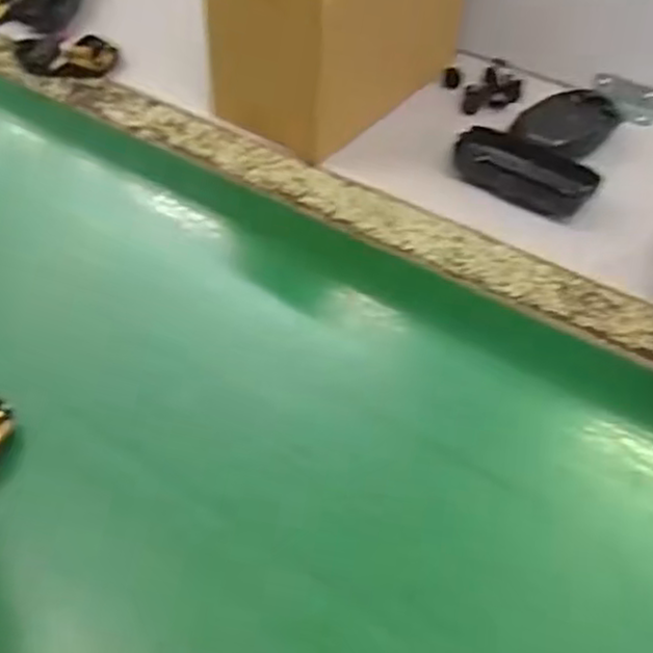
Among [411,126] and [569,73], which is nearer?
[411,126]

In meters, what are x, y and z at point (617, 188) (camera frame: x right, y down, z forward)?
(0.213, -0.101, 0.553)

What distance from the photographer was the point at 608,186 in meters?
0.555

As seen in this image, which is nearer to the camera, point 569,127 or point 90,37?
point 569,127

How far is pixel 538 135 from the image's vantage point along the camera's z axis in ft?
1.989

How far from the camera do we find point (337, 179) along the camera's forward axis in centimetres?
58.9

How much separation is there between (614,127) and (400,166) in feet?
0.607

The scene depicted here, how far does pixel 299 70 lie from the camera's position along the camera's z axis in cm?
54.7

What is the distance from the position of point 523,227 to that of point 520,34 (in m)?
0.254

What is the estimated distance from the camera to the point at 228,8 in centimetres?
54.9

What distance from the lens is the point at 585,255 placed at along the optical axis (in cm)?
53.6

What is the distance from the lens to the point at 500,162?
0.581m

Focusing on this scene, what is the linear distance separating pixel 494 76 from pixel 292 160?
221 millimetres

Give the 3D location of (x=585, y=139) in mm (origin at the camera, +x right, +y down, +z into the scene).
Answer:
(208, -150, 604)

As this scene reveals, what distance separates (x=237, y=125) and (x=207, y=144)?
32 millimetres

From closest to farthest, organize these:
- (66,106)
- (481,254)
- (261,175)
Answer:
(481,254), (261,175), (66,106)

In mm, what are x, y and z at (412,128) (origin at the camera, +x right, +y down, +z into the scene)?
(71, -164, 618)

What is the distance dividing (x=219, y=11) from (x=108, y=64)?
18.3 centimetres

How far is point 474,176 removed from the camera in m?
0.580

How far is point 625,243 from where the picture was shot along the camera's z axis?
0.538m

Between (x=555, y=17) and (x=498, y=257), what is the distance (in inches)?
11.65

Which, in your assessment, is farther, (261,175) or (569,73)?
(569,73)

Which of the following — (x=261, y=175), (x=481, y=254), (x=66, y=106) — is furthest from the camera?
(x=66, y=106)
